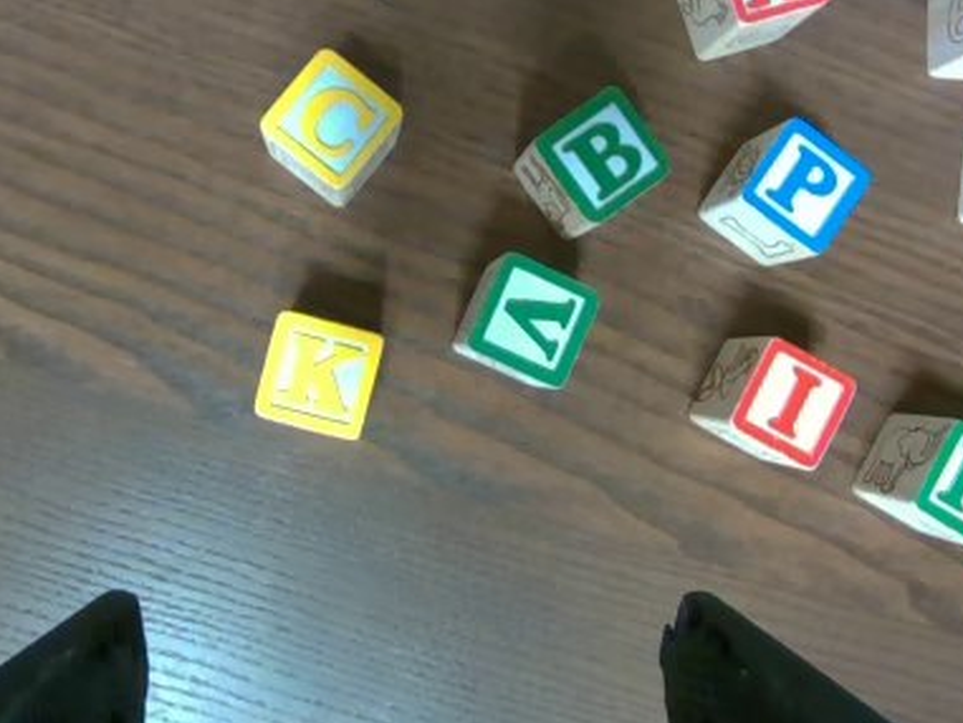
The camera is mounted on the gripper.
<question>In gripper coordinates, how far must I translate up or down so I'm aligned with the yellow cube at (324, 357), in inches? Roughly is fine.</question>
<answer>1 in down</answer>
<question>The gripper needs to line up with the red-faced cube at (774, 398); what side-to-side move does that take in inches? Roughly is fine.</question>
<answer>4 in to the right</answer>
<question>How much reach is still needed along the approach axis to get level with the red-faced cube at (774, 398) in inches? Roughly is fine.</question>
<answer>5 in</answer>
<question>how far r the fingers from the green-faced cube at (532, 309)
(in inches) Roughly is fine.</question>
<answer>6 in</answer>
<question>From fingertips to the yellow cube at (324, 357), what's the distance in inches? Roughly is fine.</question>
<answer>5 in</answer>
